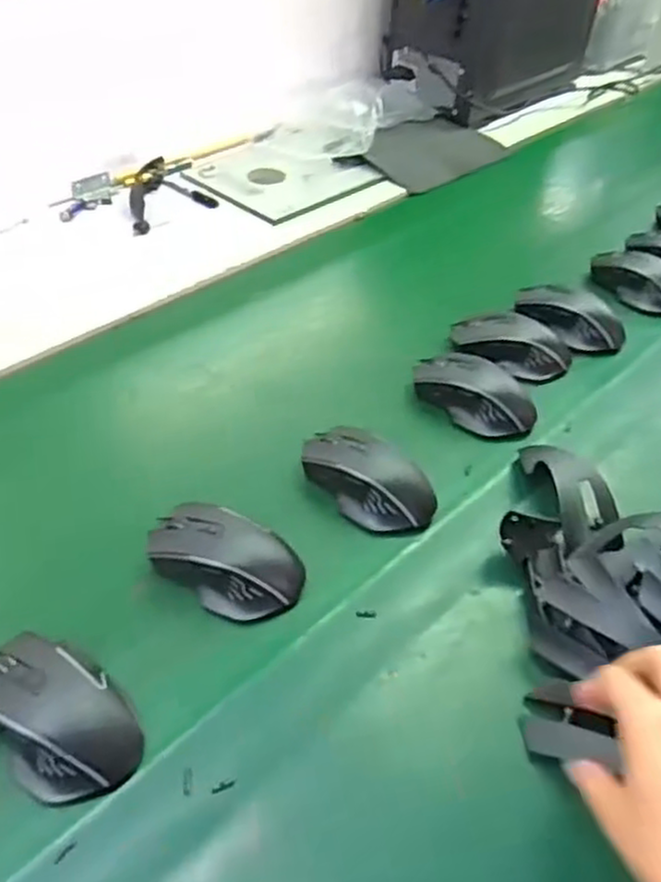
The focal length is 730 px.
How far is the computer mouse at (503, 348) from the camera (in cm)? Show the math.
Edges: (456, 322), (567, 372)
True span ≈ 12.2 cm
Span in the image = √((567 - 456)² + (372 - 322)²) = 122 px
Distance from the camera = focal length × true span / span in the image = 730 × 12.2 / 122 = 73.0 cm
